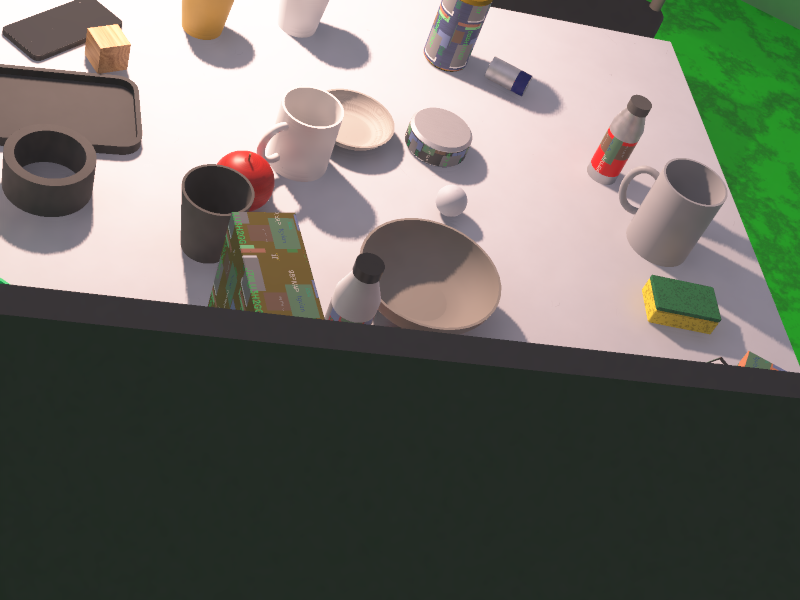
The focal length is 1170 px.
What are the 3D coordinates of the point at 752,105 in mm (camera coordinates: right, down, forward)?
(1036, -572, 3429)

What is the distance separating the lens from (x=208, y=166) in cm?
127.1

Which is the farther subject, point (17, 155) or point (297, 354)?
point (17, 155)

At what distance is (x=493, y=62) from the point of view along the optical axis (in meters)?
1.660

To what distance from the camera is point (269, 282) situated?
34.58 inches

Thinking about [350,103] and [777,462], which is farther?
[350,103]

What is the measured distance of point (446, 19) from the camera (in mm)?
1609

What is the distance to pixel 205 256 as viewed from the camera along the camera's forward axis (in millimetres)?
1287

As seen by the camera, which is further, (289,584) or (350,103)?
(350,103)

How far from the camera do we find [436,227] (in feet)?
4.516

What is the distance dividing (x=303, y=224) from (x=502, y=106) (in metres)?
0.416

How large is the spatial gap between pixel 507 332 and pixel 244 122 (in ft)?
1.407

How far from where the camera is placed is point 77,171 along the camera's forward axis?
1.326m

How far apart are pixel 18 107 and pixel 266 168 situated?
1.005 feet

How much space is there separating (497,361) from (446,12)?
3.436 ft

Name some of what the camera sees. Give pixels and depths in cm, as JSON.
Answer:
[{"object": "mug", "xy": [671, 213], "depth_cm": 146.1}, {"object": "cup", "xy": [214, 197], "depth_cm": 130.2}]

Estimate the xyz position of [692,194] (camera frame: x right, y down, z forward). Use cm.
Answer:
(38.3, -13.8, 152.9)

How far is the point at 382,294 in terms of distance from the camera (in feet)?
4.386
